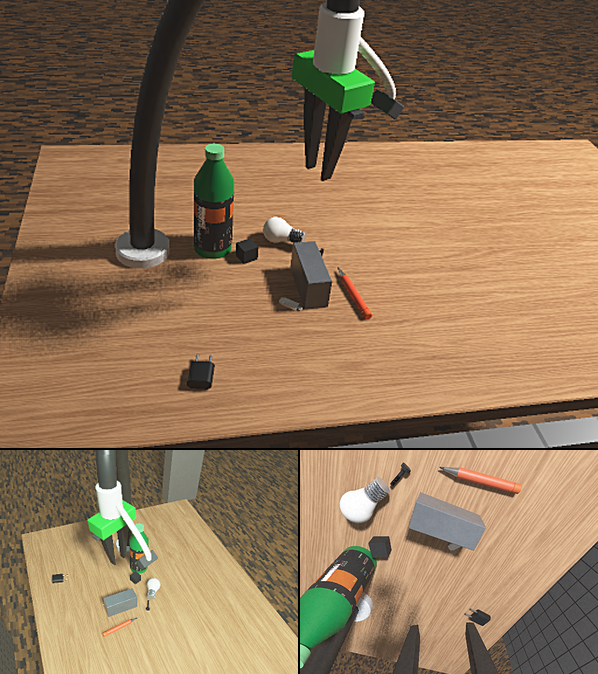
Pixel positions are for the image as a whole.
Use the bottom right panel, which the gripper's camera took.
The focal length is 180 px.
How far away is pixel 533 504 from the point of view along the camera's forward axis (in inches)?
11.80

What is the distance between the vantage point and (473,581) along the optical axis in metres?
0.379

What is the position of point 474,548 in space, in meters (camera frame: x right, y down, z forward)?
(0.037, -0.020, 0.273)

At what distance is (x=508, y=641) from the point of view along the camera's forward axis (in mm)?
807

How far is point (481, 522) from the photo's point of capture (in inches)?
10.63

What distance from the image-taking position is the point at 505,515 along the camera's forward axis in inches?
12.12

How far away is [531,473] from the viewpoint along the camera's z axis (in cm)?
27.6

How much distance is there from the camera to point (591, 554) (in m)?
0.606

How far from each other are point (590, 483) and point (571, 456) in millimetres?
53

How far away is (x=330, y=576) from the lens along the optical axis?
0.248 m

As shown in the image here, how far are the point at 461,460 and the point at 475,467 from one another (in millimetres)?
23

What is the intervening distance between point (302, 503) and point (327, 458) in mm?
88

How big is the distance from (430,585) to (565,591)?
513 millimetres

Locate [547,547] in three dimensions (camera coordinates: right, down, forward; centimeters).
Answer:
(17.9, -2.6, 34.1)

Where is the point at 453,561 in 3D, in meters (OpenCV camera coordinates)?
(0.008, -0.002, 0.351)

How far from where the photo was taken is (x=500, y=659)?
73.57 inches
